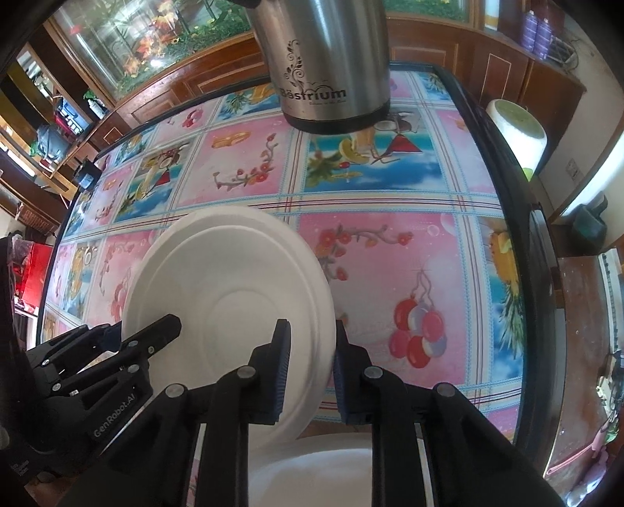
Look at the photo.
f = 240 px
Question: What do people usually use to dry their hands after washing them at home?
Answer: A towel

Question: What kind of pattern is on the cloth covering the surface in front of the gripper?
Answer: Colourful squares with fruit pictures

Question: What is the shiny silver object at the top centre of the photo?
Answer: A metal container, like a kettle or pot

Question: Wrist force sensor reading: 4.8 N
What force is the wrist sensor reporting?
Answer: The wrist sensor is reporting a force of 4.8 N.

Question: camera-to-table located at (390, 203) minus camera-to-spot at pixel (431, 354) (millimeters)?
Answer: 44 millimetres

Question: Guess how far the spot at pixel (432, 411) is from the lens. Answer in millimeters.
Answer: 62 millimetres

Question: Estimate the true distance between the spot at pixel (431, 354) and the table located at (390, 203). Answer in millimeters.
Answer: 114 millimetres

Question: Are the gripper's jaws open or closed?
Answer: Open

